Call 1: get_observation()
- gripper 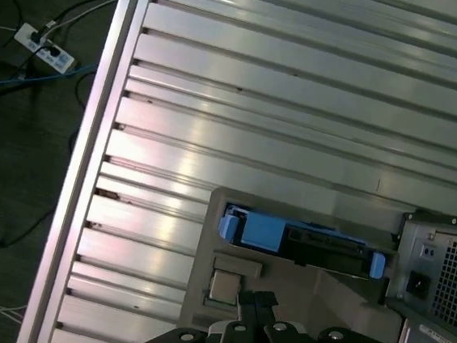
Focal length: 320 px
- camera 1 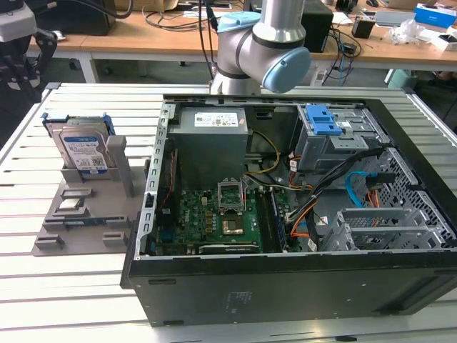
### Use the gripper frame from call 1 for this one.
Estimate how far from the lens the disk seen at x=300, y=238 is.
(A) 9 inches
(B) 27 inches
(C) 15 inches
(A)

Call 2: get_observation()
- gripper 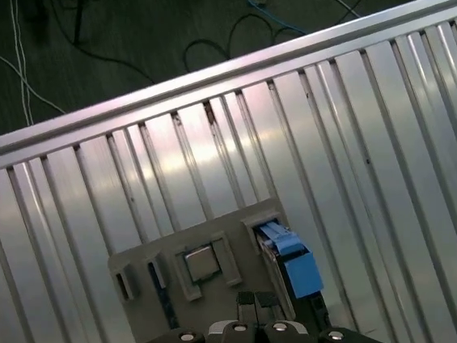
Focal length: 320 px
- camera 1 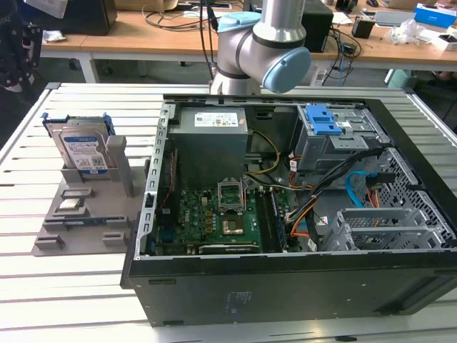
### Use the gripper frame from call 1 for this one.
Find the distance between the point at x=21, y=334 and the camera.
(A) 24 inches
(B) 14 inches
(B)

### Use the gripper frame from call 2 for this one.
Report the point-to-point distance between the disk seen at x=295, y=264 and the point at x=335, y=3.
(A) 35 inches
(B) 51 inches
(B)

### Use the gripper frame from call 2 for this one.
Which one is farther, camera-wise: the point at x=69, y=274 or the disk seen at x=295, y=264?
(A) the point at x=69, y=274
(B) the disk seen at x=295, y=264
(A)

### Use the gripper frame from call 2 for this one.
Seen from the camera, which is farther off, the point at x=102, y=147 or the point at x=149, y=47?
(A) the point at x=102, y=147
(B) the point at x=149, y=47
(B)

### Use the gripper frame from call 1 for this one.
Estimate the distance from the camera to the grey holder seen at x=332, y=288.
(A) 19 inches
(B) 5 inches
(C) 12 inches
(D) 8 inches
(C)

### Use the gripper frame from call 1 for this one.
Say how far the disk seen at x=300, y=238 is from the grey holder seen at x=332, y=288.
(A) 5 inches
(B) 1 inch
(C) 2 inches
(A)

